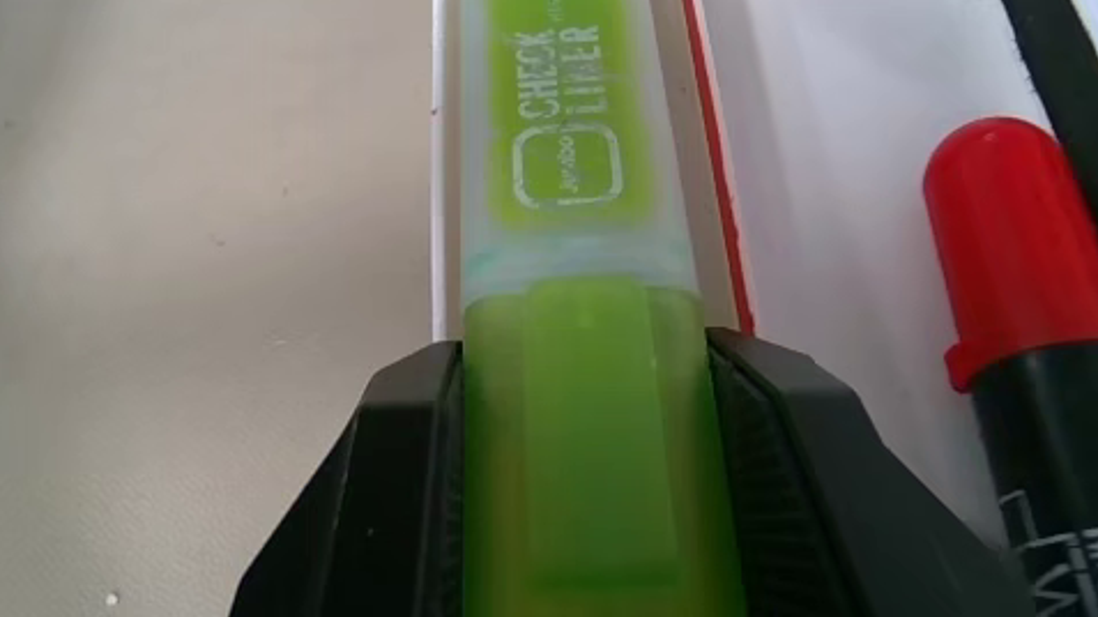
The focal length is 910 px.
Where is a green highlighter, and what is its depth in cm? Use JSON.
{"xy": [599, 537], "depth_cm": 7.8}
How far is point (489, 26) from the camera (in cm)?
11.5
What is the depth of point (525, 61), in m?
0.111
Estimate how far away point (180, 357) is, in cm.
13.8
